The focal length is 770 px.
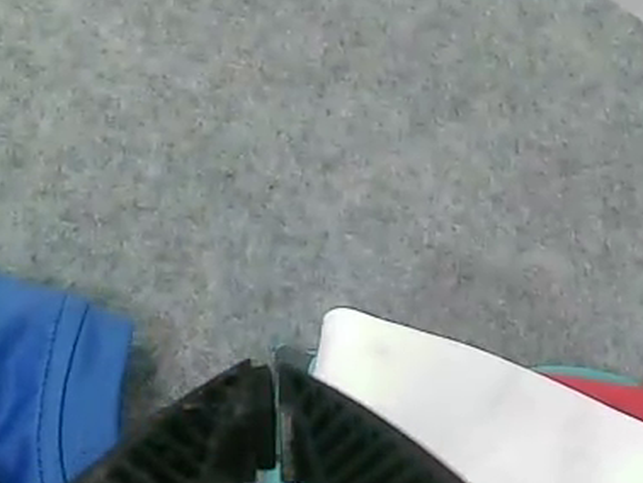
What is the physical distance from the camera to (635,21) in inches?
15.53

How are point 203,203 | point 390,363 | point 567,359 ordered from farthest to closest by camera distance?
point 567,359
point 203,203
point 390,363

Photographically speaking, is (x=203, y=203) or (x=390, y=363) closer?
(x=390, y=363)

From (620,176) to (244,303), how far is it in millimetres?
195

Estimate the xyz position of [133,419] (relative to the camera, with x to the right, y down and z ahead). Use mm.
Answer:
(-65, 61, 263)

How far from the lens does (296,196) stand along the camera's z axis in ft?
1.005

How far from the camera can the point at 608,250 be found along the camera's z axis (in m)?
0.354

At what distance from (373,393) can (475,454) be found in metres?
0.040

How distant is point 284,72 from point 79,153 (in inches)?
3.53

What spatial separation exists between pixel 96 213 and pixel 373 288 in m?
0.110

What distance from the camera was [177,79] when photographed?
302mm

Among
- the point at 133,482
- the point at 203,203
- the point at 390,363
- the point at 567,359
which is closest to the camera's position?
the point at 133,482

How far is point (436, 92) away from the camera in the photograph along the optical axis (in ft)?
1.122

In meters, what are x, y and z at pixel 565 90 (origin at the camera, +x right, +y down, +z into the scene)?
(0.114, -0.070, 0.368)

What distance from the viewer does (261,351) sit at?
285mm

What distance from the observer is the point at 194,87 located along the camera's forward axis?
0.303 m

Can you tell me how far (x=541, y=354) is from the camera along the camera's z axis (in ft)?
1.075

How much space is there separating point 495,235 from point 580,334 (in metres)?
0.058

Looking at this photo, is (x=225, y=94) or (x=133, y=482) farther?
(x=225, y=94)

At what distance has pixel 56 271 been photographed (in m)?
0.267

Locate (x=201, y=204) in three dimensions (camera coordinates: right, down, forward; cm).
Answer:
(-4.5, -1.4, 29.2)

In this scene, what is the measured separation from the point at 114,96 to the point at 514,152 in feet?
0.570

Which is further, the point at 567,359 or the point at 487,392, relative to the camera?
the point at 567,359
